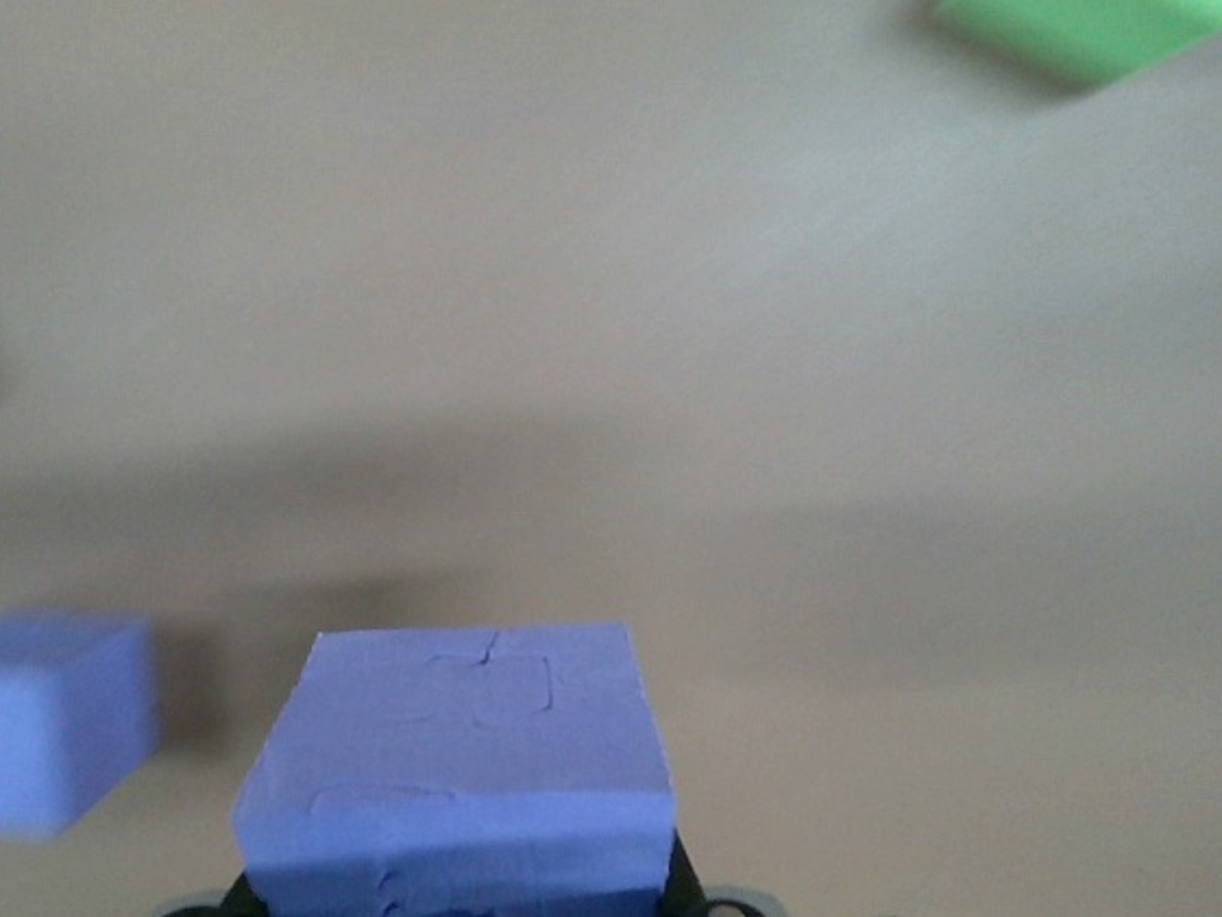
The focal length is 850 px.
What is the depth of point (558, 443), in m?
0.304
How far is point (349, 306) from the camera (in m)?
0.300
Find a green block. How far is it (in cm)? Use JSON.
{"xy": [1092, 42], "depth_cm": 25.0}
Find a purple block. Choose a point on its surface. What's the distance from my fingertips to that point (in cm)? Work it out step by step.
Where the fingertips would meet: pixel (479, 833), depth ≈ 16.4 cm
Purple block: pixel (454, 815), depth ≈ 11.7 cm
Forward = object depth - fingertip depth = 11.7 - 16.4 = -4.7 cm
Right of the fingertips ≈ 0.0 cm
Down from the fingertips ≈ -2.0 cm
Straight-line distance = √(forward² + right² + down²) = √((-4.7)² + 0.0² + (-2.0)²) = 5.1 cm
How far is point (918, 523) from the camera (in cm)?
30.1
